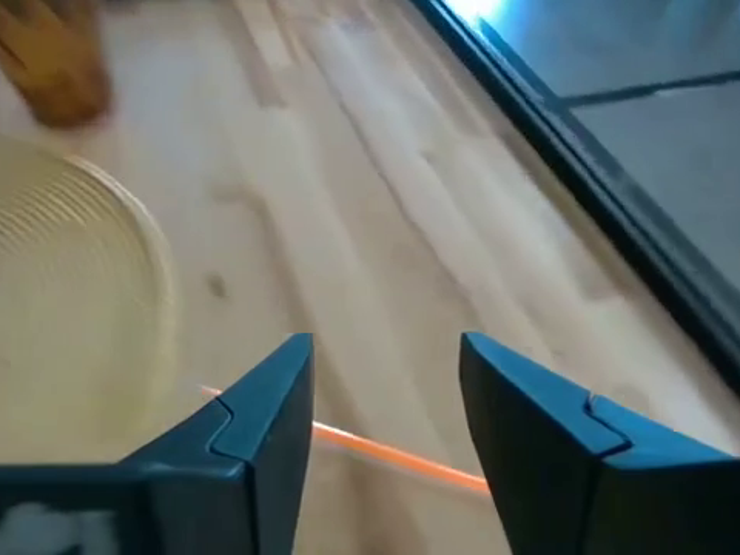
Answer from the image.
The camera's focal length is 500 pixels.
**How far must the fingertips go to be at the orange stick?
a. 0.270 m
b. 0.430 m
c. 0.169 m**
c.

